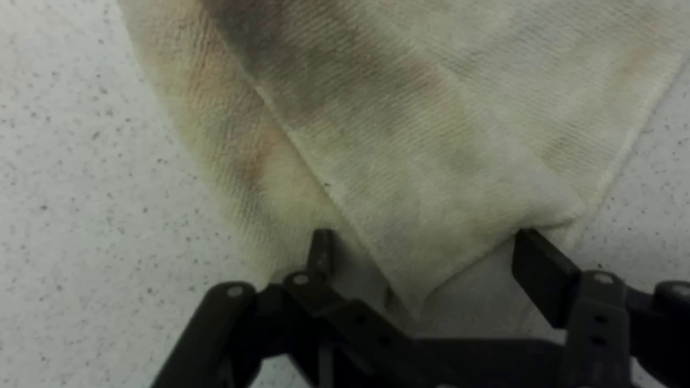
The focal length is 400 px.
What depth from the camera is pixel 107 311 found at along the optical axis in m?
0.17

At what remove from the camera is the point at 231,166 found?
0.15 meters

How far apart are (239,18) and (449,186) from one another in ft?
0.33

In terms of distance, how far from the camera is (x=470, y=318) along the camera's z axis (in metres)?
0.18

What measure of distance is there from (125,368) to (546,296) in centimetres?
17.9

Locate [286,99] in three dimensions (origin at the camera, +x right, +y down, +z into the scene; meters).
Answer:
(-0.023, -0.037, 0.151)

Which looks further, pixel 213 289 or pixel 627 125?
pixel 627 125

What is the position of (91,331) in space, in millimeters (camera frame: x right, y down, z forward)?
(-112, 60, 174)

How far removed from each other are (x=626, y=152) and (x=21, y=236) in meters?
0.25

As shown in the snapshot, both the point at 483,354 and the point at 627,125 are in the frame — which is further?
the point at 627,125

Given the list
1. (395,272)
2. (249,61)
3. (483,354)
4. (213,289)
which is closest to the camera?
(483,354)

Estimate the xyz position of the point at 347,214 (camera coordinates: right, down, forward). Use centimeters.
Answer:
(0.1, 0.8, 16.1)

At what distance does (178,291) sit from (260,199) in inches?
2.24

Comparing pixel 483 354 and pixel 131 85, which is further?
pixel 131 85

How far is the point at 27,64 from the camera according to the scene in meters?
0.15

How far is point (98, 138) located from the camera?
15.5 cm

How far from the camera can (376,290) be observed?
0.17 metres

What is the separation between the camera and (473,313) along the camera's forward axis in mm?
177

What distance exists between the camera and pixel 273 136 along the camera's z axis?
0.15 m

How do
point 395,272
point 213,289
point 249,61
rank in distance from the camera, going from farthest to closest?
point 395,272, point 249,61, point 213,289

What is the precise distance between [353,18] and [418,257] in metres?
0.10

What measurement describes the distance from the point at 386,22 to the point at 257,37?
48 mm

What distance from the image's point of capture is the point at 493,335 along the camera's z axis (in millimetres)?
179
